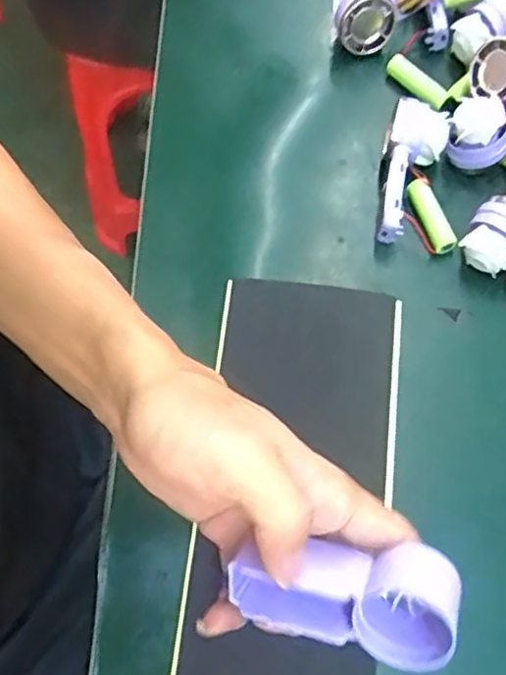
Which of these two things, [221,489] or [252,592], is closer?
[221,489]

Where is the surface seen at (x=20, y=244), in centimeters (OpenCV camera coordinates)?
(-11.4, -4.3, 32.1)

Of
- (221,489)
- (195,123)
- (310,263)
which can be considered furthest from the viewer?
(195,123)

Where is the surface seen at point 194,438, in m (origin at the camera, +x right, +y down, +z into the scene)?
(-0.021, 0.038, 0.235)

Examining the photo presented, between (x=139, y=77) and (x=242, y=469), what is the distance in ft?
2.942

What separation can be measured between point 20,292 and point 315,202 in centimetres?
21.9

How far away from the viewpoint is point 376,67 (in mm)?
502

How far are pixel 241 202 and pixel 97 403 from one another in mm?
207

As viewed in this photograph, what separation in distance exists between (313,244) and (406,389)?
0.113 m

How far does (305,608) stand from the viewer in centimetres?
26.3

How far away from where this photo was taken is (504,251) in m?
0.409

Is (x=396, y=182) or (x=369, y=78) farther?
(x=369, y=78)

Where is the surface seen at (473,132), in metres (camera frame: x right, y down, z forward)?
(0.141, -0.128, 0.431)

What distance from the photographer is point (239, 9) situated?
0.537 metres

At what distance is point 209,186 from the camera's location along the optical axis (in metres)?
0.452

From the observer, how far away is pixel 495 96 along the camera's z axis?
1.442ft

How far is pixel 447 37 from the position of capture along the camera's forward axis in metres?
0.493

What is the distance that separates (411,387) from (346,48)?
265 mm

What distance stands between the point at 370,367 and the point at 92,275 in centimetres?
18.2

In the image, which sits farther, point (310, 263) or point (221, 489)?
point (310, 263)

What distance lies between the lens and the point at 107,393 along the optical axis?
0.285 m

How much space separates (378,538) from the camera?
0.877ft

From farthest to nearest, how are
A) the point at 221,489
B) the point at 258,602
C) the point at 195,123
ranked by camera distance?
the point at 195,123 > the point at 258,602 > the point at 221,489
